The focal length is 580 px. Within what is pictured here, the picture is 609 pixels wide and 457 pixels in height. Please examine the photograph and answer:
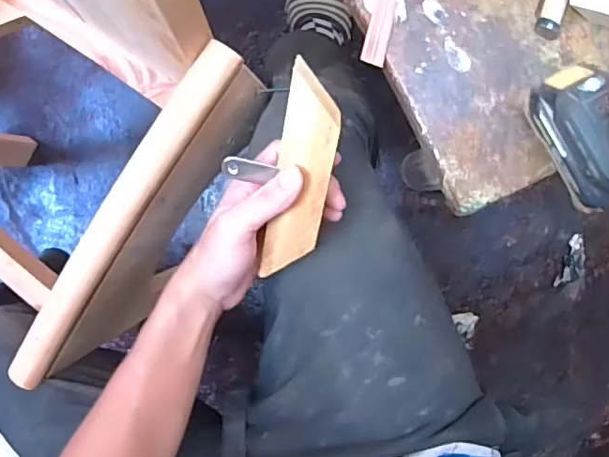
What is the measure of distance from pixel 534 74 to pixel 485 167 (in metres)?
0.103

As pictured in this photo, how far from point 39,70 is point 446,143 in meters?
0.921

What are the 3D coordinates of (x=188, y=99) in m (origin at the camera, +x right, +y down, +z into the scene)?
(-0.097, -0.109, 0.472)

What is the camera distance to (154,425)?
1.238 ft

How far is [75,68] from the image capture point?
42.46 inches

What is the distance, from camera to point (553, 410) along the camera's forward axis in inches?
41.37

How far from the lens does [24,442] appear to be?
1.735 feet

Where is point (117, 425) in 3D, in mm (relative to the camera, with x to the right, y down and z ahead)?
(-126, 133, 360)

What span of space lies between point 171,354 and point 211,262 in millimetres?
72

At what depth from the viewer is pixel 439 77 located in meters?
0.510

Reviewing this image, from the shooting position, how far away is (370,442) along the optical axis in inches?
18.58

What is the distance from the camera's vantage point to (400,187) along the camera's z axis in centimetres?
102.6

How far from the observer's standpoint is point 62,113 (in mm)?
1094

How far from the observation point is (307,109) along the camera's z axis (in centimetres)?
36.1

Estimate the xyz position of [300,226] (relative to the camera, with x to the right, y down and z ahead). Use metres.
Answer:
(-0.003, -0.002, 0.403)
